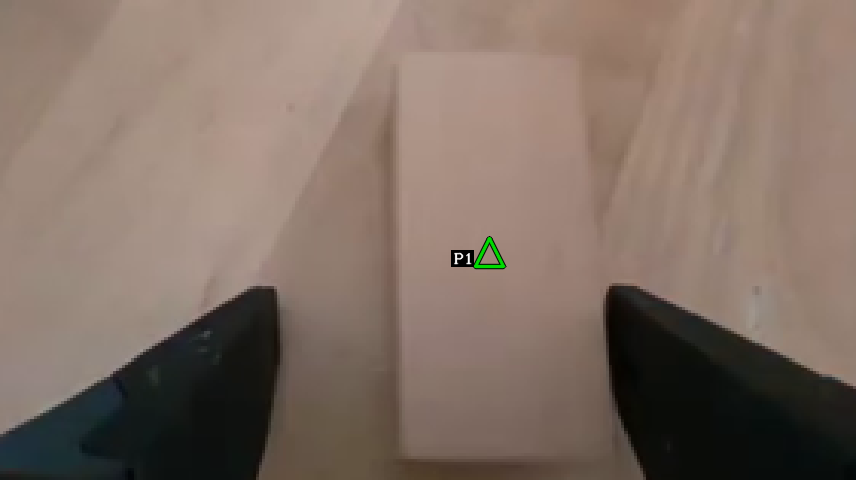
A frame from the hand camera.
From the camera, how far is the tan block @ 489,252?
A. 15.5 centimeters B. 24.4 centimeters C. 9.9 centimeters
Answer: C
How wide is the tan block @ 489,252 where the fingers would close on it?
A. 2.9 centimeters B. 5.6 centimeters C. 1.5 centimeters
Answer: A
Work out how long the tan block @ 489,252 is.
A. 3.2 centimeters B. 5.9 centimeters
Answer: B
